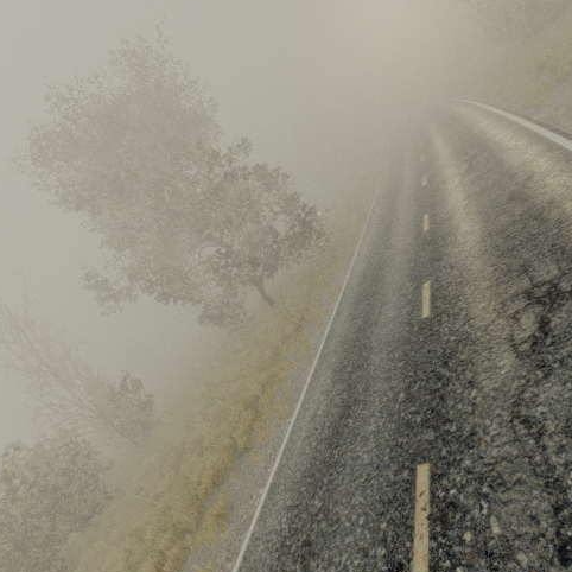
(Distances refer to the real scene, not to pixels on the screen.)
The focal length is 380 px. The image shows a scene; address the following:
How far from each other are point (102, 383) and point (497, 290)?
779 inches

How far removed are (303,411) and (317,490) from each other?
2814 millimetres

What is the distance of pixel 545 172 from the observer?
885 cm

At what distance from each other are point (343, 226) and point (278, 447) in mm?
19373

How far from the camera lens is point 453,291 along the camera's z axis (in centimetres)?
746

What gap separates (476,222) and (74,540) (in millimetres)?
18442

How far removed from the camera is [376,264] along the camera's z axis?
42.7 feet

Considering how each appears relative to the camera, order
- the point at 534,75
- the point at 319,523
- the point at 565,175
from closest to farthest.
the point at 319,523
the point at 565,175
the point at 534,75

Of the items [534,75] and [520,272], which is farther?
[534,75]

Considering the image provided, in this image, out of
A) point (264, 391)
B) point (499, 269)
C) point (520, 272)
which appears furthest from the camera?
point (264, 391)

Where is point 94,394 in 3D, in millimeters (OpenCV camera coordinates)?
(-11299, 6439, 21549)

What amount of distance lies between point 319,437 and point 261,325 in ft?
46.3

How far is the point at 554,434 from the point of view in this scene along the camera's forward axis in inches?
145

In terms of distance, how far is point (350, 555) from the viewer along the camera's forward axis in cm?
422

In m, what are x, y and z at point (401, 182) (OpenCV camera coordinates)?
(6.30, -5.57, 21.63)

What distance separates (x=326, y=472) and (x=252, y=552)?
1790 millimetres

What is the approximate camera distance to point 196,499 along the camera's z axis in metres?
9.03

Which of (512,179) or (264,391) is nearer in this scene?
(512,179)

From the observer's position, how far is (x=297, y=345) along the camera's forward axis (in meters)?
13.0

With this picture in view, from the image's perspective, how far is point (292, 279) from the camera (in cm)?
2392

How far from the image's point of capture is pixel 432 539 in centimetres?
366

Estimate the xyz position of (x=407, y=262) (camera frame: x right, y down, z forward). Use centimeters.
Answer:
(335, -59, 1071)

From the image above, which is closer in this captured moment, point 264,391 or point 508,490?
point 508,490
